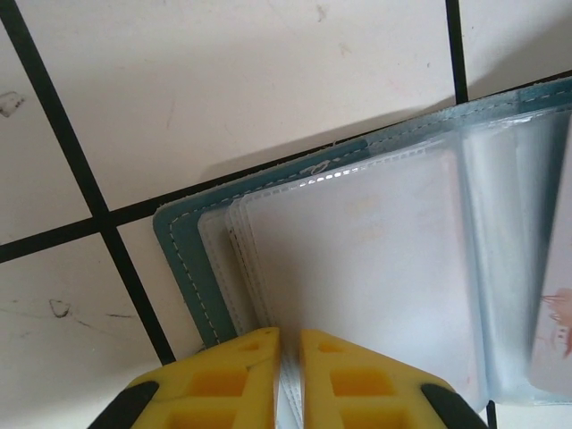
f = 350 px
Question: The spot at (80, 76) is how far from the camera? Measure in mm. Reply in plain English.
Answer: Roughly 76 millimetres from the viewpoint.

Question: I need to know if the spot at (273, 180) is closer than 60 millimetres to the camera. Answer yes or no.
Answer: no

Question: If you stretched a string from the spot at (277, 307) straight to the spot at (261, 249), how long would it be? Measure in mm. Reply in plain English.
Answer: That's roughly 16 millimetres.

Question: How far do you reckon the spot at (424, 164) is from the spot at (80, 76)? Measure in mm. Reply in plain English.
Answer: They're about 82 millimetres apart.

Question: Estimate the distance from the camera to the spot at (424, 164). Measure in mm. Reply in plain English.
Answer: Somewhere near 88 millimetres.

